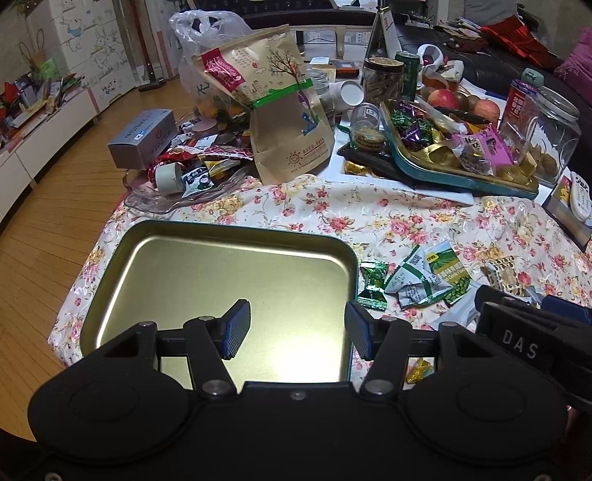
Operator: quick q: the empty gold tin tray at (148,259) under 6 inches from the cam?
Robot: no
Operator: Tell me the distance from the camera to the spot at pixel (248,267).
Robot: About 12.7 inches.
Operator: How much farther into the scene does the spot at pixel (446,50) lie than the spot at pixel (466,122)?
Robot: Just about 18.6 inches.
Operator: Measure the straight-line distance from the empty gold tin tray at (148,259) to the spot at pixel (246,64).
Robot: Best guess: 12.0 inches.
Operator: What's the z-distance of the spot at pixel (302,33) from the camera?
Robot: I'd say 82.9 inches.
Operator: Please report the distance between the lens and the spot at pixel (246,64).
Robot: The spot at pixel (246,64) sits about 12.9 inches away.
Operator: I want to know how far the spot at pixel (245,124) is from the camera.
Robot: I'd say 19.6 inches.
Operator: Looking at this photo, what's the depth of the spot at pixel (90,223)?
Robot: 33.5 inches from the camera.
